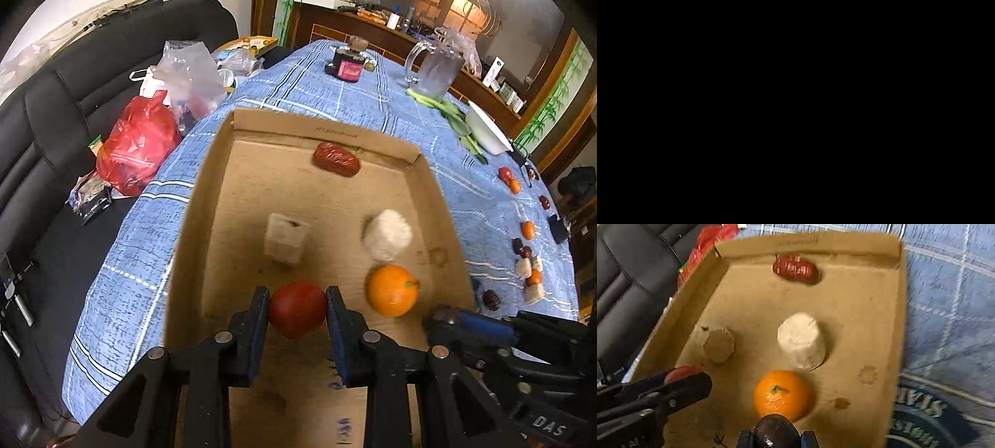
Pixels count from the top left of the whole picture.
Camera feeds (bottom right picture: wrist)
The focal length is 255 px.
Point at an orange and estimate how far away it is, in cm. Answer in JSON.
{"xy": [783, 395], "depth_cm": 15.7}
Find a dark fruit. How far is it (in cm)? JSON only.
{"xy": [776, 447], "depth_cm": 11.0}
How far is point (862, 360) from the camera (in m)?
0.179
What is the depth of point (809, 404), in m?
0.177
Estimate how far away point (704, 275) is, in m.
0.262
